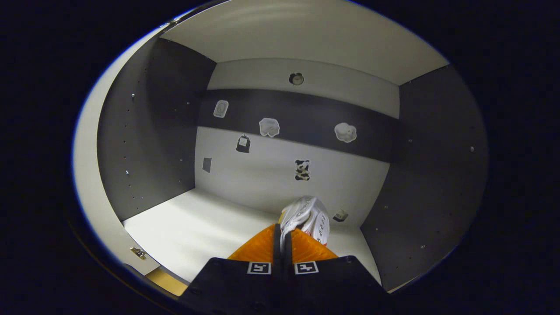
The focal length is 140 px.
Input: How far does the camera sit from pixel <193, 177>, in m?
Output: Maybe 0.358 m.
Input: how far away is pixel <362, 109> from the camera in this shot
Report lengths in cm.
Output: Estimated at 24.7 cm.
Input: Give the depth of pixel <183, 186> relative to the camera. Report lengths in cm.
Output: 32.3 cm or so.
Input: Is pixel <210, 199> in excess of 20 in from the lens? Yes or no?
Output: No.
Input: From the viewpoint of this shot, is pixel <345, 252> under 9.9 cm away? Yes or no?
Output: No.
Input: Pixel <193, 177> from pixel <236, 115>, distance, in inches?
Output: 9.6 in or so.
